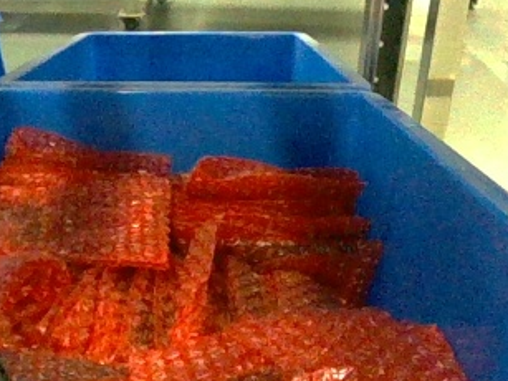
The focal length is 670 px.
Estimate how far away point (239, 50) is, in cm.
102.6
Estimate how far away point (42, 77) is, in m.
0.745
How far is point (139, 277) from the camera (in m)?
0.427
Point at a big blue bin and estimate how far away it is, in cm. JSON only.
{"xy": [262, 58], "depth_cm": 102.9}
